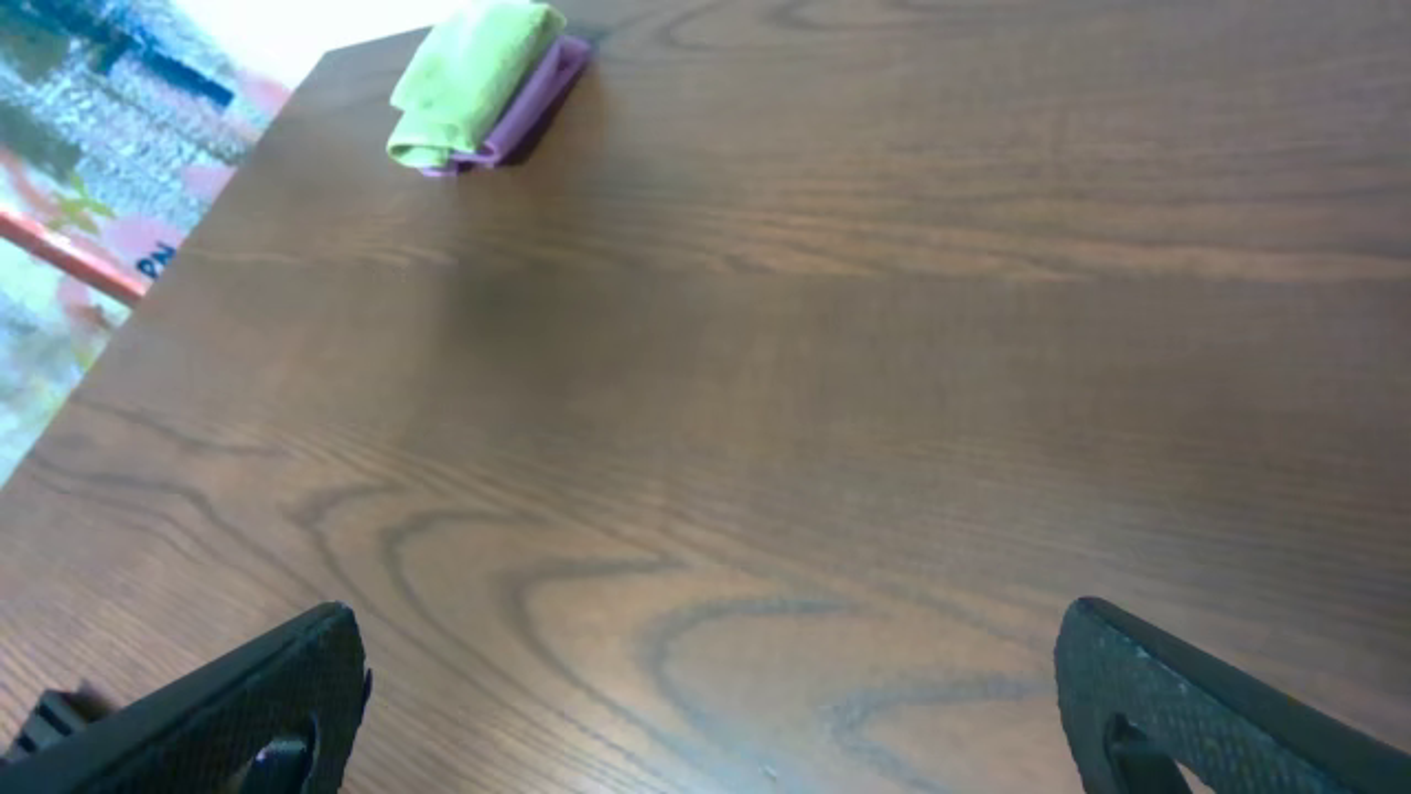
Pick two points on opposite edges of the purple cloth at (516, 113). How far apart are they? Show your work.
Physical size ≈ 16.7 cm
Edges: (455, 173), (588, 44)
Size in the image = √((588 − 455)² + (173 − 44)²) = 185 px
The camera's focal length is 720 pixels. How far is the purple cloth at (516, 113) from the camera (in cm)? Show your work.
Distance from the camera = focal length × physical size / size in the image = 720 × 16.7 / 185 = 65.0 cm
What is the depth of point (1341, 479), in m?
0.26
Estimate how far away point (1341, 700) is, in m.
0.23
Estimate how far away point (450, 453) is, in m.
0.47
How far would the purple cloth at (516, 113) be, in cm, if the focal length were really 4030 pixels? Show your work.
Distance from the camera = focal length × physical size / size in the image = 4030 × 16.7 / 185 = 363.8 cm
